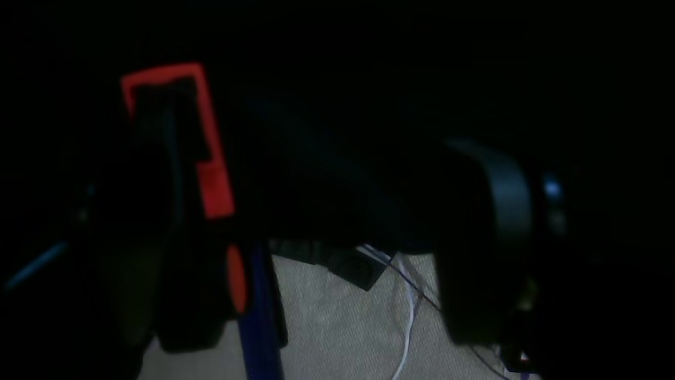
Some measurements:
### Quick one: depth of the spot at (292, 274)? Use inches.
That's 39.7 inches.

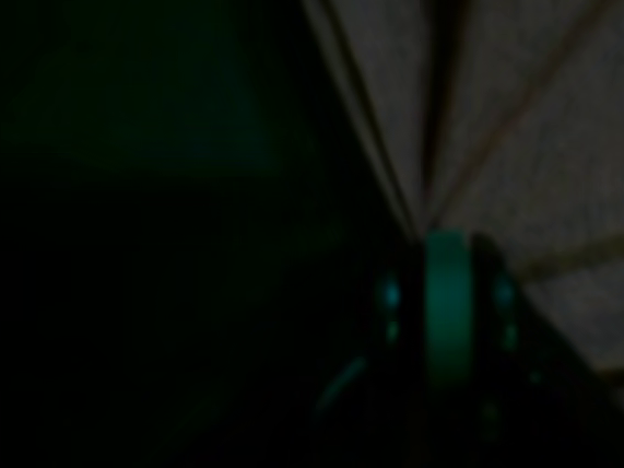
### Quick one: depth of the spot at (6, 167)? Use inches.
That's 4.4 inches.

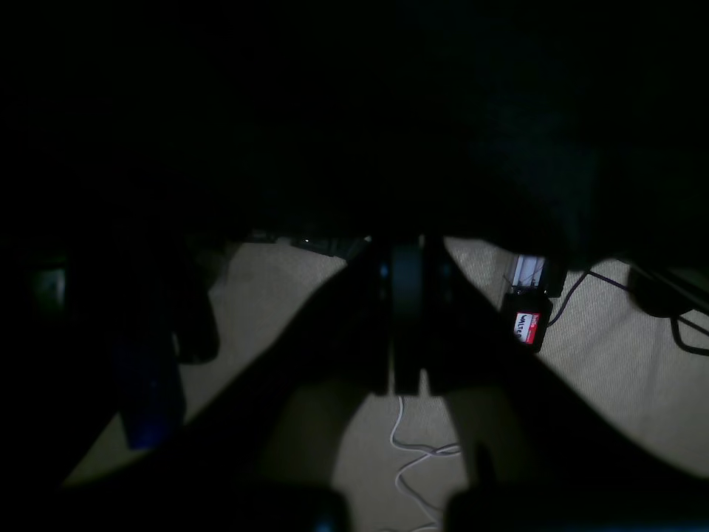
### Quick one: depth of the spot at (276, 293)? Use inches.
That's 36.0 inches.

